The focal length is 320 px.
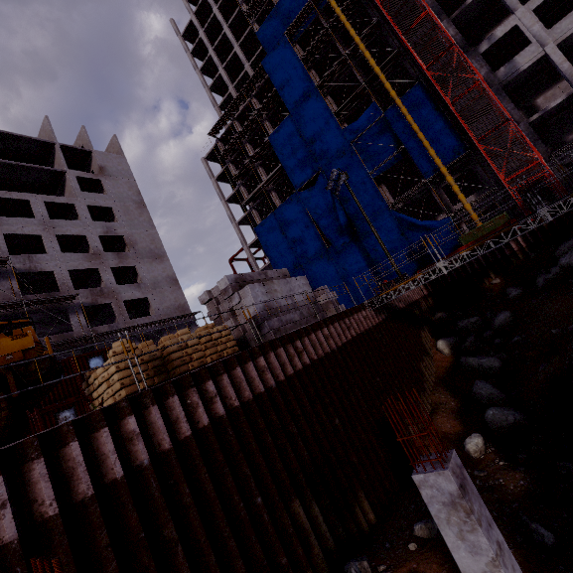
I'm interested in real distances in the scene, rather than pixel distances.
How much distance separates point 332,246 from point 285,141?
46.0ft

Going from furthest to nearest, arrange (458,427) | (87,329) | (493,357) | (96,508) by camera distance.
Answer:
(87,329) → (493,357) → (458,427) → (96,508)

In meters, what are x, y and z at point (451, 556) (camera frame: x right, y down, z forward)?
(3.54, 5.80, 6.88)

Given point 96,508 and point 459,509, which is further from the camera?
point 96,508

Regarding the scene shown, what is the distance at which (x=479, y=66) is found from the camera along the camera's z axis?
91.6 feet

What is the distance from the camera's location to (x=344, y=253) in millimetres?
35252

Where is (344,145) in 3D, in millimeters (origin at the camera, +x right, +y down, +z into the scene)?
(6130, -15022, 33850)

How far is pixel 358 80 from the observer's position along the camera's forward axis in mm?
36794

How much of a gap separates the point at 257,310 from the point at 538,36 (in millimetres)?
32882

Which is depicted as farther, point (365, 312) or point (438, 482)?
point (365, 312)

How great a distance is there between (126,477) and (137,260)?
3441 cm

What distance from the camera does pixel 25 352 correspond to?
7692 millimetres

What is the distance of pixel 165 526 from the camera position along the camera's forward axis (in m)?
5.74

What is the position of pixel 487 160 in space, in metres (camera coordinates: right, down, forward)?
(16.75, -10.54, 26.69)

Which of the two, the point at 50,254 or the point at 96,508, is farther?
the point at 50,254

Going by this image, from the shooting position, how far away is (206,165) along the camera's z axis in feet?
159

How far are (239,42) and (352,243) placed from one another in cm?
3736

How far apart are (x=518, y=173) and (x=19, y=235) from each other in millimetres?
43721

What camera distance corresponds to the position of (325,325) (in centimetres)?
1301

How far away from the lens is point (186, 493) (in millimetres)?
6218

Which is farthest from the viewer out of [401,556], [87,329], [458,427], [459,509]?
[87,329]

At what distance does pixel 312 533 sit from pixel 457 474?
472 centimetres

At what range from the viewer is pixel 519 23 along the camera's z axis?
26.2 meters
